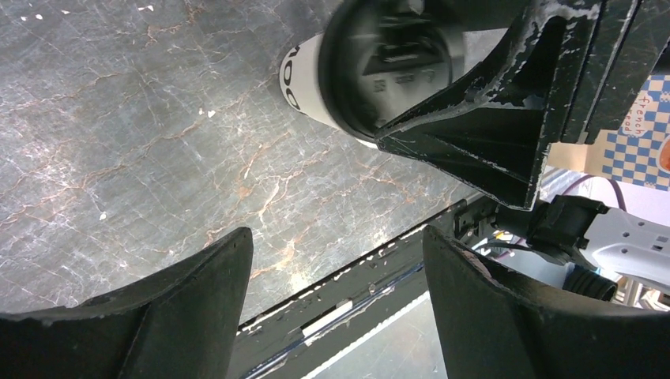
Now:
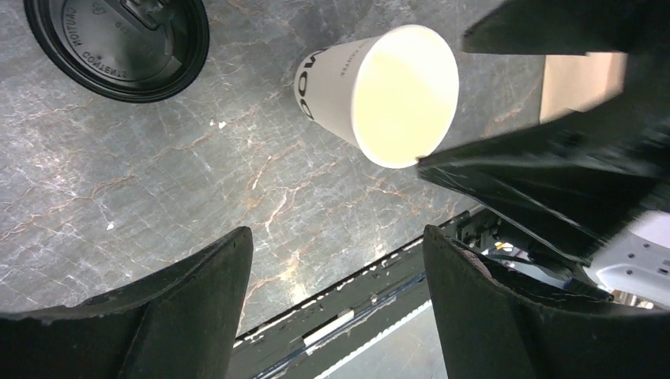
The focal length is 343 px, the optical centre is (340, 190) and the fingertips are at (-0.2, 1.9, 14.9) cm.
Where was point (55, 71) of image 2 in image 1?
[42, 61]
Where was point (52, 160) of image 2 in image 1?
[42, 150]
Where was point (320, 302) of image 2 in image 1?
[317, 292]
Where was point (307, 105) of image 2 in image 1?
[293, 94]
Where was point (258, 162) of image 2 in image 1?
[249, 151]
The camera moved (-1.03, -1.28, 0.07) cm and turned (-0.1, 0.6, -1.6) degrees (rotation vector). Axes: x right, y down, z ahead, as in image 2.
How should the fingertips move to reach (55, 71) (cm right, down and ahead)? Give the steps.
Same point in image 1: (42, 61)
Lens distortion: small
Corrected for the turn = (42, 61) rotated by (0.1, -0.6, 1.6) degrees = (39, 51)
Shift in y = 51 - 71 = -20 px
Pixels from centre = 51 - 190 = -139 px
Depth = (focal length × move down - pixels from centre × move ahead) / shift = (343 × (-1.28) - (-139) × 0.07) / (-20) = (-439.04 - (-9.73)) / (-20) = -429.31 / (-20) = 21.5 cm
Right of the camera ≈ -18.1 cm
Down from the camera ≈ -7.5 cm
From the fingertips = (right, down, depth) - fingertips = (-18.1, -7.5, 21.5) - (-0.2, 1.9, 14.9) = (-17.9, -9.4, 6.6) cm
Is that point where the fingertips would close? no
